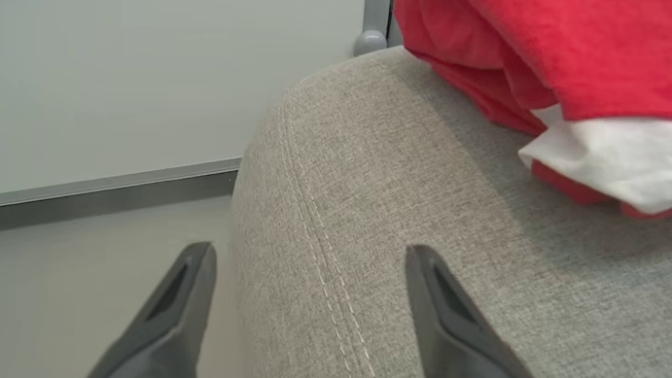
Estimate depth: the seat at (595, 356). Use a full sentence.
Measured from the camera, the seat at (595, 356) is 0.143 m away.

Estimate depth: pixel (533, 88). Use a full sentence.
Measured from the camera, pixel (533, 88) is 0.183 m away.

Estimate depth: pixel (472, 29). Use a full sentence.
Measured from the camera, pixel (472, 29) is 0.197 m away.

